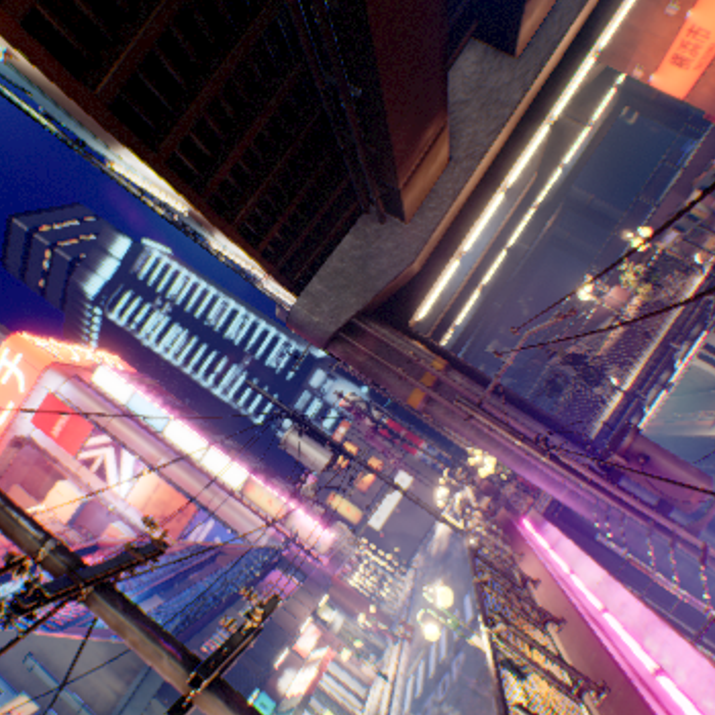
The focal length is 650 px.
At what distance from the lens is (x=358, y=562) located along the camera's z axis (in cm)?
4938

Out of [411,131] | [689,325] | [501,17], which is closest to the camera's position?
[411,131]

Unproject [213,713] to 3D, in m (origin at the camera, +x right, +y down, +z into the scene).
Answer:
(-0.88, 2.13, 3.84)

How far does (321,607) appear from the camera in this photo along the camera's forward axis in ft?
114

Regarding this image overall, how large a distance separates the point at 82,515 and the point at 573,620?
40565 mm

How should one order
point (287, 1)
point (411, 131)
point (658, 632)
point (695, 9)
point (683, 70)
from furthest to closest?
1. point (683, 70)
2. point (695, 9)
3. point (411, 131)
4. point (287, 1)
5. point (658, 632)

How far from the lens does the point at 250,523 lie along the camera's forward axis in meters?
41.3

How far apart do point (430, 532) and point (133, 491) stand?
30.1m

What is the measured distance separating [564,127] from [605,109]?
24039 millimetres

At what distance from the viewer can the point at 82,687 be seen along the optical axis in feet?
64.9

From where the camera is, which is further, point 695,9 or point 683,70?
point 683,70

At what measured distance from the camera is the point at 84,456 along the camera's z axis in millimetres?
42140

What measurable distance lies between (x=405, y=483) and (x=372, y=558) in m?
13.9

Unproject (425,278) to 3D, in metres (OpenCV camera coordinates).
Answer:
(1.91, -2.35, 19.90)

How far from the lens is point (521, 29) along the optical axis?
17739 millimetres

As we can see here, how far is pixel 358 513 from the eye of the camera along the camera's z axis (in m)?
55.4

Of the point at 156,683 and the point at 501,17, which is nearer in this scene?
the point at 501,17

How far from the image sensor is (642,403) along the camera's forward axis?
934 inches

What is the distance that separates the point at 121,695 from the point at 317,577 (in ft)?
55.7

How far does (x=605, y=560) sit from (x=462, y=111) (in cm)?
1432

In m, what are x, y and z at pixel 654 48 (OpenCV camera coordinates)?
(11.62, -12.37, 27.67)

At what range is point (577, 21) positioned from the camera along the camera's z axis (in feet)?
62.6

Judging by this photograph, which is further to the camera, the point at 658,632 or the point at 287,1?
the point at 287,1
